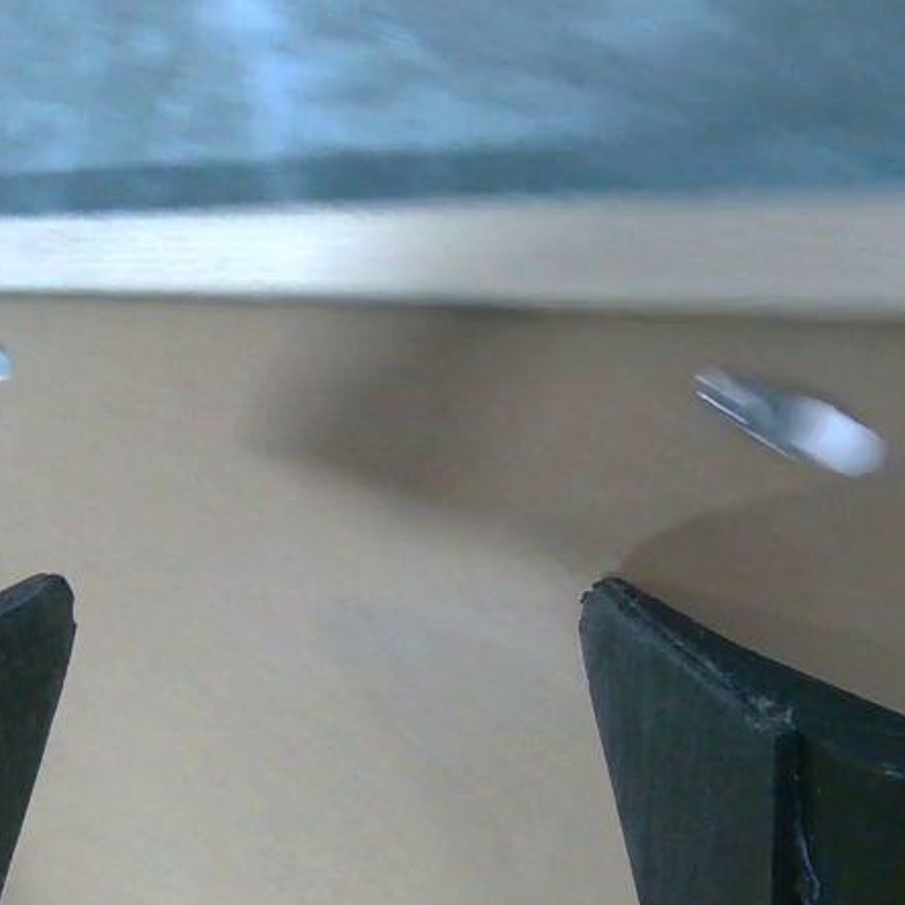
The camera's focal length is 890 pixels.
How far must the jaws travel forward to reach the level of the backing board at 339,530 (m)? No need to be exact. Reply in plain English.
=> Moving straight along its axis, the tool tip reaches the level of the backing board at 339,530 after 0.03 metres.
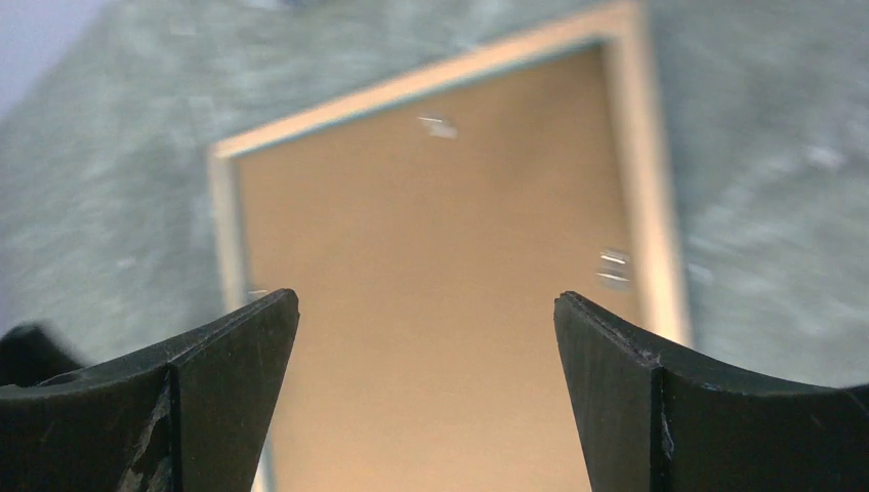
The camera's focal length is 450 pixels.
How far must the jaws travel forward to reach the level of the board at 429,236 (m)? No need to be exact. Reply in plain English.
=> Moving straight along its axis, the tool tip reaches the level of the board at 429,236 after 0.12 metres.
